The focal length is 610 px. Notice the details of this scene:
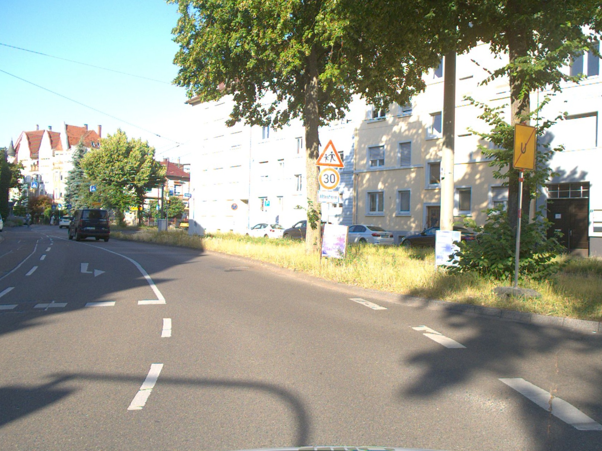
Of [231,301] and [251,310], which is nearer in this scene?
[251,310]

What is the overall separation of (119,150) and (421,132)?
50027 millimetres

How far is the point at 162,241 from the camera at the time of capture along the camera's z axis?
3449 centimetres

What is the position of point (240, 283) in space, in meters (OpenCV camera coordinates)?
(-1.40, 1.29, 14.24)

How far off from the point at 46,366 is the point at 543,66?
33.1 feet

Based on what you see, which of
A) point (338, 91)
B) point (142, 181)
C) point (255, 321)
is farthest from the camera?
point (142, 181)

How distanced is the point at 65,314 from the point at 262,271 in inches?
315

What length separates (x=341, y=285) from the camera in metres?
13.5

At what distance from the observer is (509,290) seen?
404 inches

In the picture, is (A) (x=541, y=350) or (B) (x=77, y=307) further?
(B) (x=77, y=307)

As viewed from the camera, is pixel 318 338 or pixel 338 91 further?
pixel 338 91

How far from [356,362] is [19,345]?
13.2 feet

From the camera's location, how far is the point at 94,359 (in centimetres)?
657

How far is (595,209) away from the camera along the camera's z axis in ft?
91.6

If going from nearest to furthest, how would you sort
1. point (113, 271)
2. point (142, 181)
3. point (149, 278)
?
point (149, 278), point (113, 271), point (142, 181)

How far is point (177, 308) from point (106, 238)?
30717mm

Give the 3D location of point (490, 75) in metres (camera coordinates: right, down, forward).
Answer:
(4.44, -3.35, 14.10)

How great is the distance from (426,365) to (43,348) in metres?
4.41

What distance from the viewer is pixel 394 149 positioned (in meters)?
39.3

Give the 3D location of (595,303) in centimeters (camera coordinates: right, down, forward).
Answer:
(475, 119, 969)

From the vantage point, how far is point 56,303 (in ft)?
35.7

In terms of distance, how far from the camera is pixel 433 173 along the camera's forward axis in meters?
38.3

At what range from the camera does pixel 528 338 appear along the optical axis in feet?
25.2
